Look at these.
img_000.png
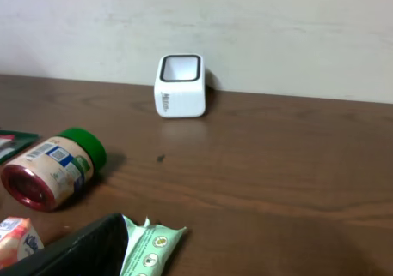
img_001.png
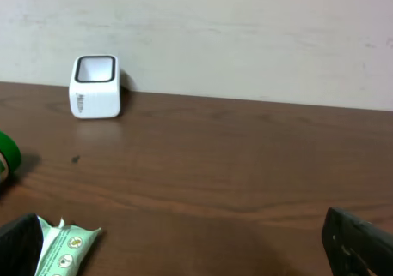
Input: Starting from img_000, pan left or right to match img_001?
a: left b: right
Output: b
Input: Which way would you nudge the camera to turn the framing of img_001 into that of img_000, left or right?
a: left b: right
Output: a
